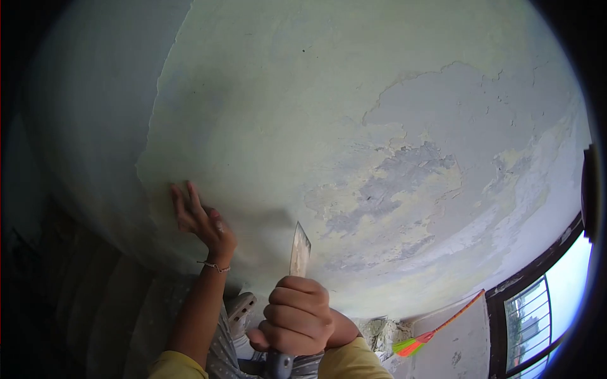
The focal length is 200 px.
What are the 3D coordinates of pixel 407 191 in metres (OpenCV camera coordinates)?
(0.144, -0.003, 0.233)

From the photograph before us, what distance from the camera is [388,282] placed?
45.0 cm

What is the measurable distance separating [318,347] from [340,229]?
19.2 cm

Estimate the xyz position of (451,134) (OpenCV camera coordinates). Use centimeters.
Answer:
(17.1, -6.8, 16.4)

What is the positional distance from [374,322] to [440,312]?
0.461m

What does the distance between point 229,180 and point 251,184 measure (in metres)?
0.033

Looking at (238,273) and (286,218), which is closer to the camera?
(286,218)

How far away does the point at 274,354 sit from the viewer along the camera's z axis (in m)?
0.127

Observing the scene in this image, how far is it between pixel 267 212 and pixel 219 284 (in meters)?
0.183

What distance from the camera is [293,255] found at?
222 mm

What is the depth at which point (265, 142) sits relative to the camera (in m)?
0.215

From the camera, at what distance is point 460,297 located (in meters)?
0.640

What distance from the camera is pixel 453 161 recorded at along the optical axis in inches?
7.31

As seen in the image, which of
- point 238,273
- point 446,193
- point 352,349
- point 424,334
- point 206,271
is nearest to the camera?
point 446,193

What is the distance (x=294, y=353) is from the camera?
13.2cm

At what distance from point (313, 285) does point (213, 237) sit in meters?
0.228

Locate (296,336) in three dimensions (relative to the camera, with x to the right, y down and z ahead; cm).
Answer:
(-0.3, 11.9, 13.2)

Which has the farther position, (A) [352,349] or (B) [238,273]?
(B) [238,273]

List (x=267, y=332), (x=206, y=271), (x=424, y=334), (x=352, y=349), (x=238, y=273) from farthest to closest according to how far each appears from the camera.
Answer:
1. (x=424, y=334)
2. (x=238, y=273)
3. (x=206, y=271)
4. (x=352, y=349)
5. (x=267, y=332)

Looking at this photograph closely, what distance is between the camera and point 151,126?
0.678ft

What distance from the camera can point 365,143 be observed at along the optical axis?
0.199 m

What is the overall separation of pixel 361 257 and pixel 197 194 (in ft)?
1.076

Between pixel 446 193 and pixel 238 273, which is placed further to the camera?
pixel 238 273
